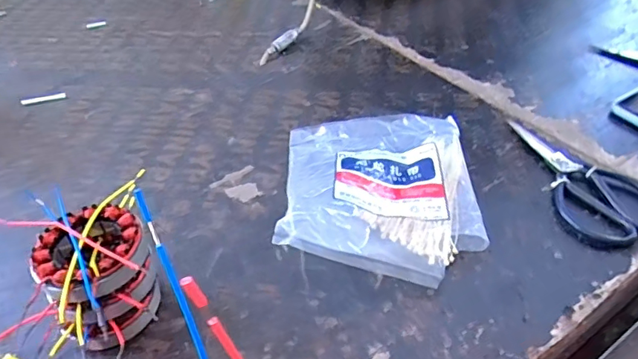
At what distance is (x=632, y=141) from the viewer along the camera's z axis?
1.872 ft

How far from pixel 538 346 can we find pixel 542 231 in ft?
0.412

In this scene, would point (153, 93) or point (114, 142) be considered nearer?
point (114, 142)

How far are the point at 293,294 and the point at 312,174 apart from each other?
0.125 metres

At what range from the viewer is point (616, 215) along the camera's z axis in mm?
480

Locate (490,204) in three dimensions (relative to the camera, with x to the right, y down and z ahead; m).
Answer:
(0.179, 0.026, 0.506)

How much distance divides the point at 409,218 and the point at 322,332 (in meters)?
0.145

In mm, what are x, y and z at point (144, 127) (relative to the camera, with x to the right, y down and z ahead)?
(-243, -72, 676)

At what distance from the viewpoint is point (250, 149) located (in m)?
0.617

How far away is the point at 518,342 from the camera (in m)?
0.403

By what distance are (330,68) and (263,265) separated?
365 millimetres

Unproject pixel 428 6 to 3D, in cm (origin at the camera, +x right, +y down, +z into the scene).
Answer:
(19.4, -30.7, 86.4)

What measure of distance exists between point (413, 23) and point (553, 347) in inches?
22.38

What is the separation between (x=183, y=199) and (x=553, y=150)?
42.8 centimetres

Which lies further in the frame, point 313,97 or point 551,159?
point 313,97

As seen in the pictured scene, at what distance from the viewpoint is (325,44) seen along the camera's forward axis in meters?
0.791

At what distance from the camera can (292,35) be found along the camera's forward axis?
2.595ft

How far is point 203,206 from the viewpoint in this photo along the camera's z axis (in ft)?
1.810

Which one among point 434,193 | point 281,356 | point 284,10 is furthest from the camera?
point 284,10

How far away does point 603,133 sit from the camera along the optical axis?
0.599 metres

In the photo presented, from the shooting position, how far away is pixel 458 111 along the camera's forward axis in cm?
63.5

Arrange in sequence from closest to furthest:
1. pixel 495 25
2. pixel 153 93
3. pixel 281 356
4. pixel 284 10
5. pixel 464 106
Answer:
1. pixel 281 356
2. pixel 464 106
3. pixel 153 93
4. pixel 495 25
5. pixel 284 10

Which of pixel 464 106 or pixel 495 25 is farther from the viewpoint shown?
pixel 495 25
